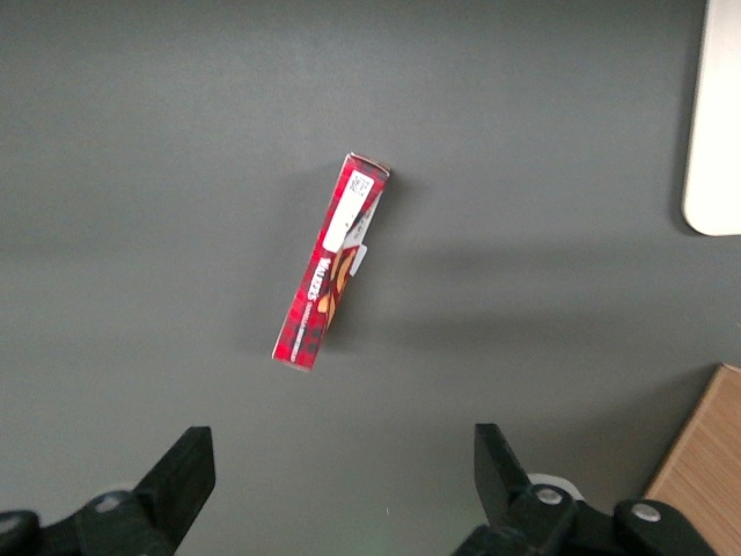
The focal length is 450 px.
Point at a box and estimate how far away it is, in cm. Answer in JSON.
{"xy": [330, 278], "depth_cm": 41.2}
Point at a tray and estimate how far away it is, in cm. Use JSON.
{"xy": [716, 139], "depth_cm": 45.8}
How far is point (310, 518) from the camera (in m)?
0.614
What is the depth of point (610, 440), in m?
0.561
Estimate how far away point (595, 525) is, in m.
0.100
